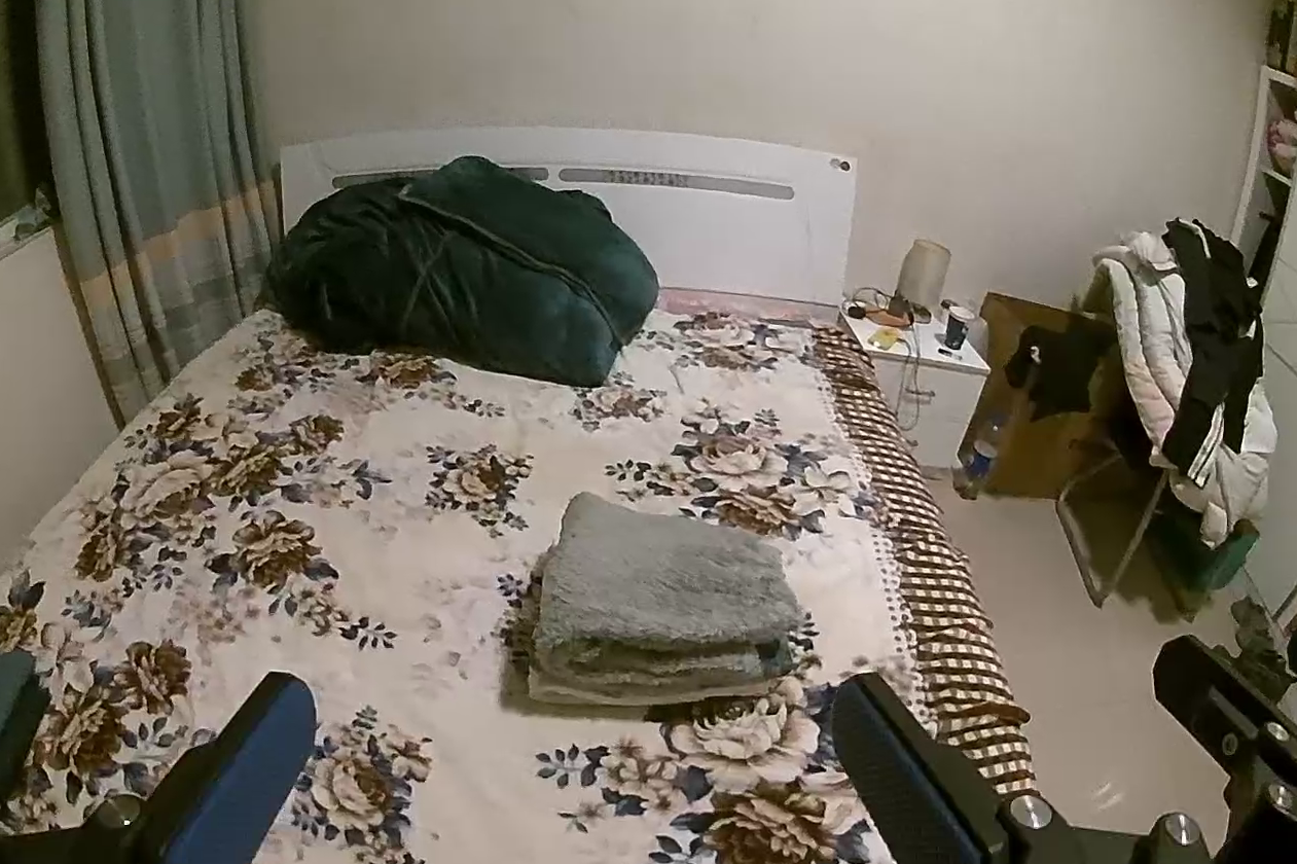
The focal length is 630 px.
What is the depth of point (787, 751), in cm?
71.6
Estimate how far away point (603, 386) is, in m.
1.42
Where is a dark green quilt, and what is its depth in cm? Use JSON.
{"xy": [462, 273], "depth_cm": 142.4}
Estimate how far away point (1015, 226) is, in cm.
169.7
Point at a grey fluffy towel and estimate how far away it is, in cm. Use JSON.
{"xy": [658, 607], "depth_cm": 80.7}
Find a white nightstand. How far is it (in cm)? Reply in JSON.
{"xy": [925, 384], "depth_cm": 176.7}
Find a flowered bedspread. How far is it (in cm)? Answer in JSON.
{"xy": [380, 533], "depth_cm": 101.3}
